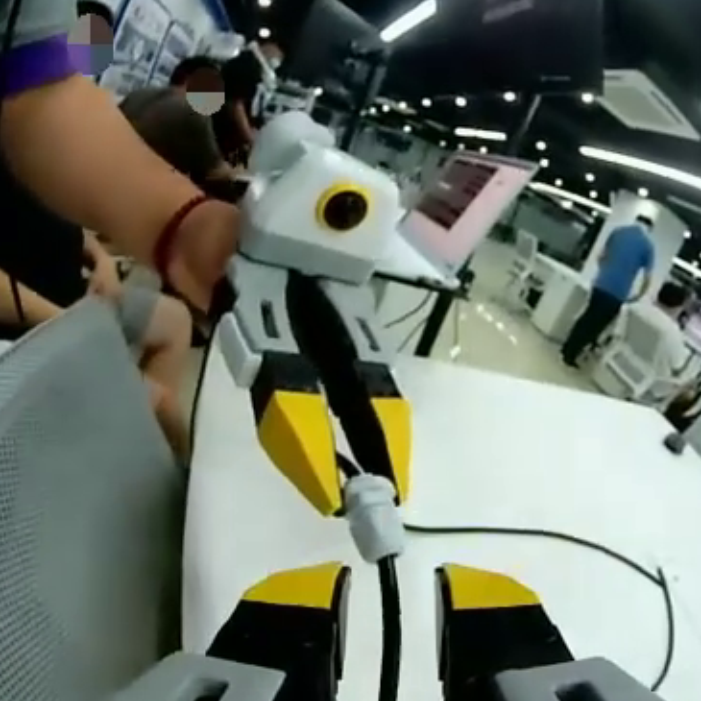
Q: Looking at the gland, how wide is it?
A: 2.0 cm, roughly.
